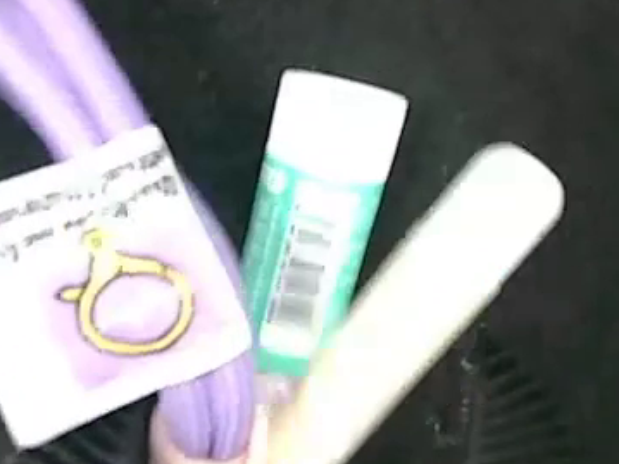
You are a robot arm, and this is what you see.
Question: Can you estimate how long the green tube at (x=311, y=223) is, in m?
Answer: 0.055

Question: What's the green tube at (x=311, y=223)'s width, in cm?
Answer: 2.0

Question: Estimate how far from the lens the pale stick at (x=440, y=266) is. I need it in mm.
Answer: 137

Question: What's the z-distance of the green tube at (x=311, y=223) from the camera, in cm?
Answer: 12.8

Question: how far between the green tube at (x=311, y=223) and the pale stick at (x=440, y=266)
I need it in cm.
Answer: 2.6

